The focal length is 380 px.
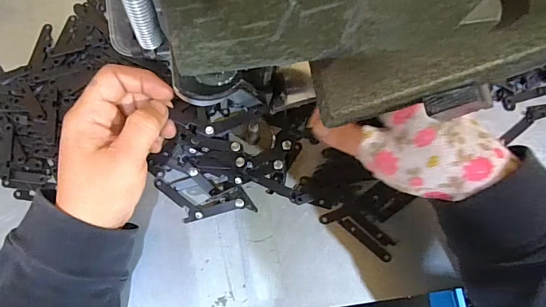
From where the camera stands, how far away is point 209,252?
1.045 feet

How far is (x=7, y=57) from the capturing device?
0.335 metres

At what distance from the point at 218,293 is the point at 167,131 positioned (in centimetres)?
14.5

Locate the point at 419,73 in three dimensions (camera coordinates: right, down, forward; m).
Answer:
(0.058, -0.032, 0.160)

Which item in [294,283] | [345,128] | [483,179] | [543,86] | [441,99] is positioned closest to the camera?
[441,99]

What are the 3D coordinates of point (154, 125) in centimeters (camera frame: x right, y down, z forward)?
(-7.7, -1.8, 23.9)

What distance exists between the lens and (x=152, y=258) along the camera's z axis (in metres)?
0.312

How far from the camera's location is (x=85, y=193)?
22.6 cm

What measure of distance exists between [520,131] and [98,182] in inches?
14.77

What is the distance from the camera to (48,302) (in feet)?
0.749

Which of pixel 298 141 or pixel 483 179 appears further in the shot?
pixel 298 141

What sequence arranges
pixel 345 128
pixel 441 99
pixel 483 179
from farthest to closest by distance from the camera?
pixel 345 128 > pixel 483 179 > pixel 441 99

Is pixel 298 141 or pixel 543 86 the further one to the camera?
pixel 543 86

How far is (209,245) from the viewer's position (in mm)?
320

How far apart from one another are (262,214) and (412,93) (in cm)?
19.6

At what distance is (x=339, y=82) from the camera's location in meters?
0.187

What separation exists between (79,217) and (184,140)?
124 mm

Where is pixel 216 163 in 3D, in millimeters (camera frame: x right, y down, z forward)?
(-50, 9, 328)

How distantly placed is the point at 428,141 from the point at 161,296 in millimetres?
236

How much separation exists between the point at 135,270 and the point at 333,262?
17.0 centimetres

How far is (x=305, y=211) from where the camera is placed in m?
0.335

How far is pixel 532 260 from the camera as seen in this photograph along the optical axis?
0.230 m

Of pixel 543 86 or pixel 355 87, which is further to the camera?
pixel 543 86
